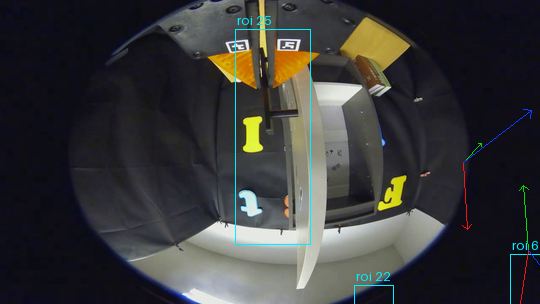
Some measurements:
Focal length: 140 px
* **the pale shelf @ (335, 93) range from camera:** 20.4 inches.
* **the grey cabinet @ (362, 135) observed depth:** 20.0 inches.
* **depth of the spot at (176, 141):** 32.1 inches.
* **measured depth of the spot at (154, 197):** 22.9 inches.
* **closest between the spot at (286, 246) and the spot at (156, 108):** The spot at (156, 108).
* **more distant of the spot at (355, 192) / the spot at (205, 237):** The spot at (205, 237).
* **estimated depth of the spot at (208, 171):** 42.3 inches.
